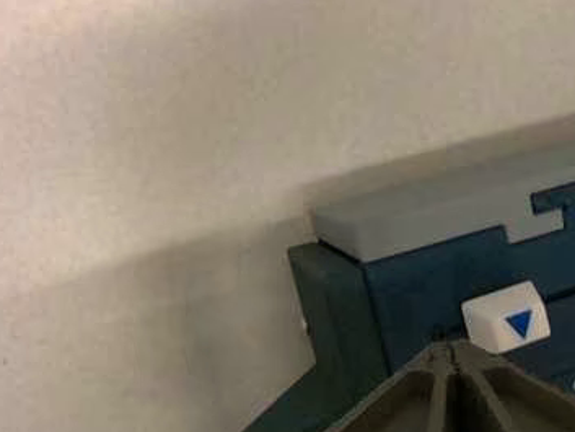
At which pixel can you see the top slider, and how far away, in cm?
[507, 320], 15.8 cm

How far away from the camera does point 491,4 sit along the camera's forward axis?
0.255 m

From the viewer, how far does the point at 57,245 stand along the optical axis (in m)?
0.244

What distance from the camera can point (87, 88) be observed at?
0.796 ft

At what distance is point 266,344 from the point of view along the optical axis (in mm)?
251

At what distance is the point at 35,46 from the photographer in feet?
0.789

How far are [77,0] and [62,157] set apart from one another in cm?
5.0

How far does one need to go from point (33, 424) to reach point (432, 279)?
0.493 ft

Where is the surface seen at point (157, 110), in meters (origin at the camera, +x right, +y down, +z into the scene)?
(-0.041, -0.035, 0.245)

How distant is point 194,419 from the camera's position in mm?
250

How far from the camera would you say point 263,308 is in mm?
251

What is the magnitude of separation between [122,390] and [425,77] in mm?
152

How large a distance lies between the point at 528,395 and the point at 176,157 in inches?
6.64

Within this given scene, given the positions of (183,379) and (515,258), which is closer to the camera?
(515,258)

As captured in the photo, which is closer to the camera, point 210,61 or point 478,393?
point 478,393

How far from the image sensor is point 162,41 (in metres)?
0.244

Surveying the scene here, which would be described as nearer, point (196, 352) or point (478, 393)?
point (478, 393)

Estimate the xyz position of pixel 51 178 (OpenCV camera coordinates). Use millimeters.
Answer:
(-74, -12, 243)
